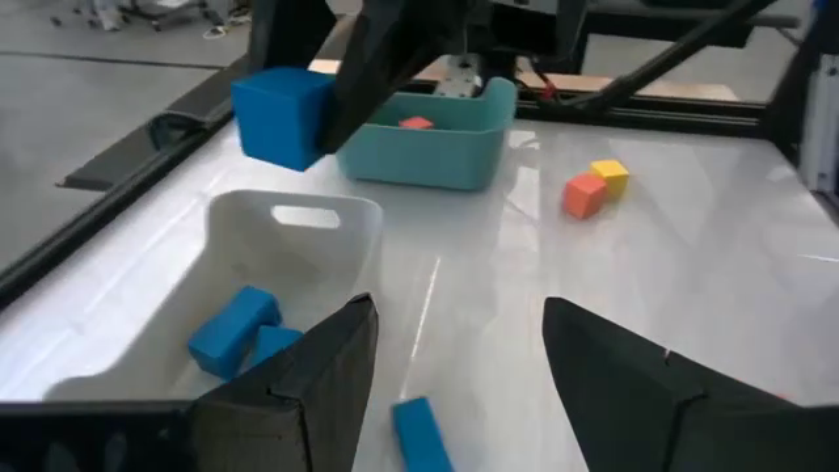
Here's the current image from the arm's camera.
Q: At which pixel can you see the green bin, and how far away, in mm?
A: (433, 150), 439 millimetres
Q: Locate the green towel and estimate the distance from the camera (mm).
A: Green towel not found
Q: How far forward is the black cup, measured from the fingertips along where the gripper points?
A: Not in view
